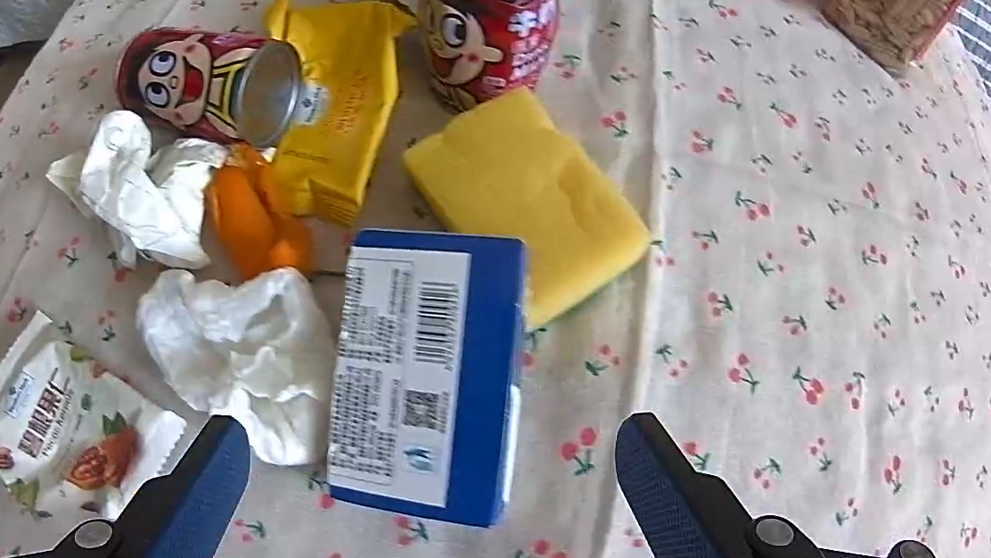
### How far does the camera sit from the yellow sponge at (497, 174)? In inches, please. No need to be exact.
8

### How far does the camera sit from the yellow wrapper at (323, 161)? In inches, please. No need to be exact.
9

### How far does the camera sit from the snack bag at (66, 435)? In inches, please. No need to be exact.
8

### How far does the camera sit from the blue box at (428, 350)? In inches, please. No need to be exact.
7

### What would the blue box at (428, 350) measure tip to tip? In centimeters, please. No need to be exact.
9

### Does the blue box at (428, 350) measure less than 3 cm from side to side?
No

